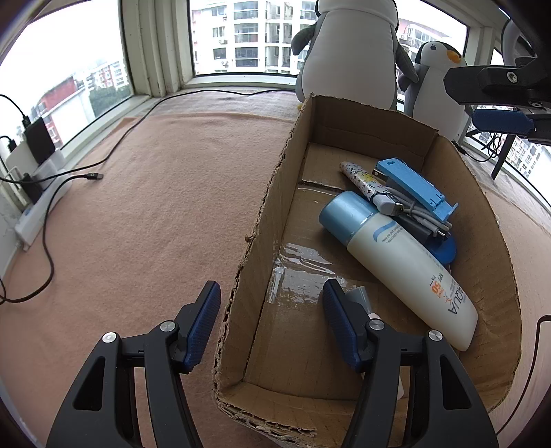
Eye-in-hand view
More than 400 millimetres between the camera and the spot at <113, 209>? no
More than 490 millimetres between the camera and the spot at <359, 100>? no
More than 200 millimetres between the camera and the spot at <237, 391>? no
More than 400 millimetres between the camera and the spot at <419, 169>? no
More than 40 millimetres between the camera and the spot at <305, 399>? yes
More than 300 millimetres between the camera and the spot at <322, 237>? no
